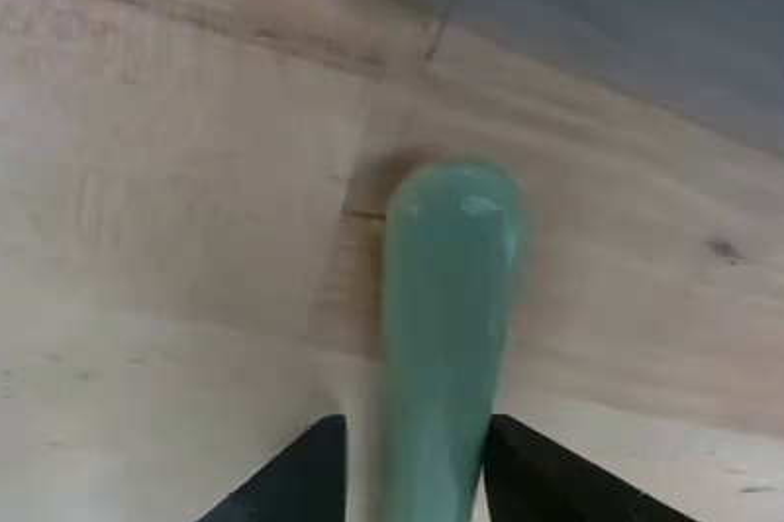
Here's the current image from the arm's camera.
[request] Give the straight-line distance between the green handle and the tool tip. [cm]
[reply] 4 centimetres.
